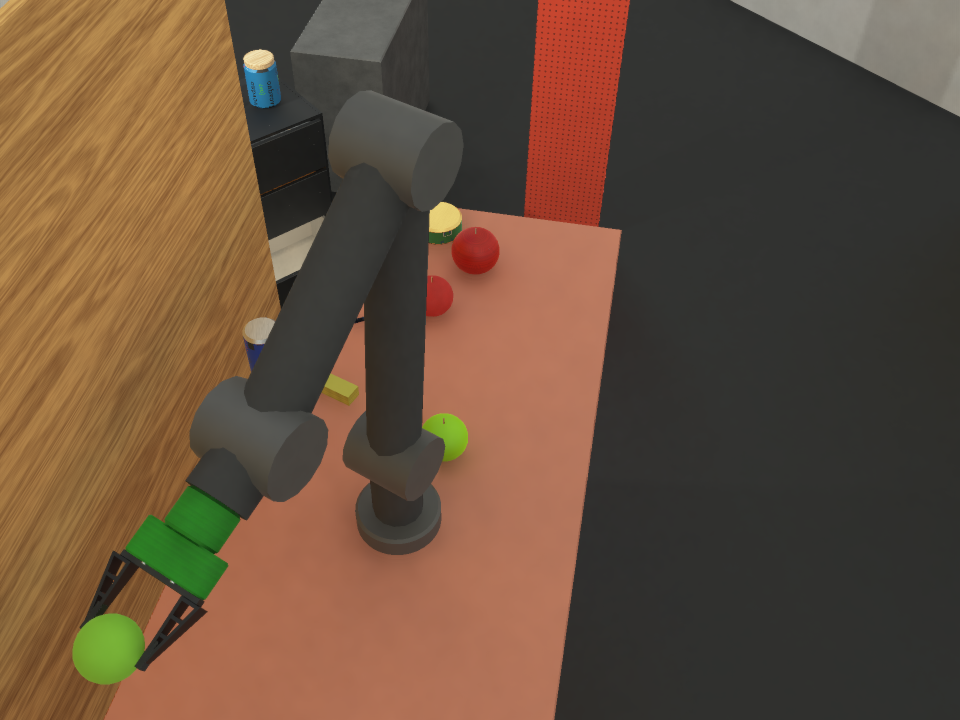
How do the can at x=444, y=223 and the block at x=340, y=390 compare, which is closer to the camera? Answer: The block
Tell me which of pixel x=422, y=525 and pixel x=468, y=202 sits nearer to the lens. Answer: Pixel x=422, y=525
Quick one: depth of pixel x=468, y=42? Answer: About 4.01 meters
Depth reading at pixel x=402, y=95? Answer: About 3.25 meters
From where the camera stands, is pixel x=794, y=658 or pixel x=360, y=285 closer? Answer: Pixel x=360, y=285
